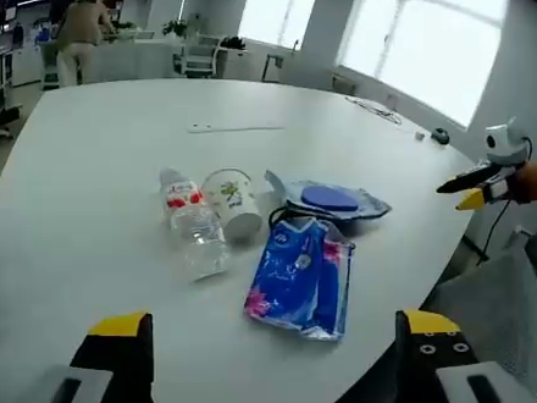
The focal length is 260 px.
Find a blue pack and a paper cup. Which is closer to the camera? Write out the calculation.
Blue pack: pixel (298, 293), depth ≈ 26.3 cm
Paper cup: pixel (227, 192), depth ≈ 32.5 cm
Comparison: 26.3 < 32.5
Closer to the camera: blue pack
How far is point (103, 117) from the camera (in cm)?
54.4
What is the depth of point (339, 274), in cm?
29.9
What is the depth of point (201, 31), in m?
4.911
